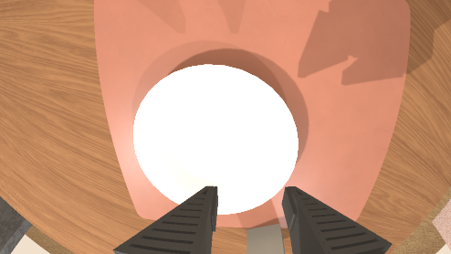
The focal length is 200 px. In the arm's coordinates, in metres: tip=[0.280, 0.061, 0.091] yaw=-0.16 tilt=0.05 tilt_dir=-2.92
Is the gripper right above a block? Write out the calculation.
Block: pixel (266, 250)
Spot straight below the gripper: (248, 129)
Offset right in the image: about 0.029 m
Offset up in the image: about -0.138 m
Image right, in the arm's axes = (cos(yaw), sin(yaw)) = (cos(-0.16), sin(-0.16)) = (0.987, -0.159)
Image up, in the arm's axes = (-sin(yaw), cos(yaw)) = (0.159, 0.987)
Move = offset right * image right + offset up * image up = 0.029 * (0.987, -0.159) + (-0.138) * (0.159, 0.987) = (0.007, -0.141) m
Goal = tip + move = (0.280, 0.061) + (0.007, -0.141) = (0.287, -0.080) m
Length of the move = sqrt(0.007^2 + (-0.141)^2) = 0.141 m
Lined up (within 0.02 m)? 0.141 >= 0.02, so no
